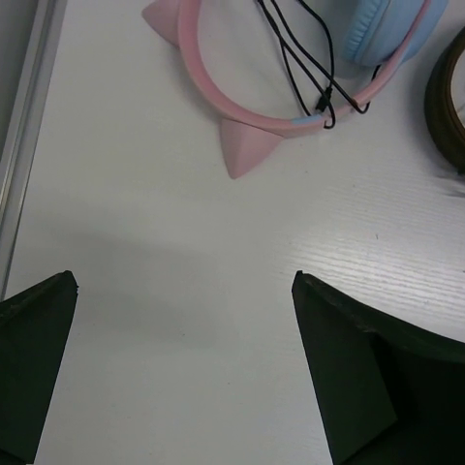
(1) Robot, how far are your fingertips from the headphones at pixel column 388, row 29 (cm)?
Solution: About 24 centimetres.
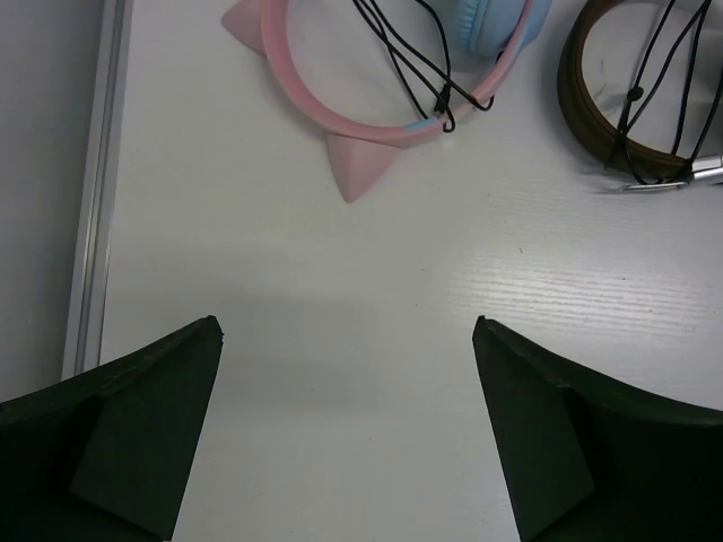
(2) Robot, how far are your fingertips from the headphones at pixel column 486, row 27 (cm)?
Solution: About 22 centimetres.
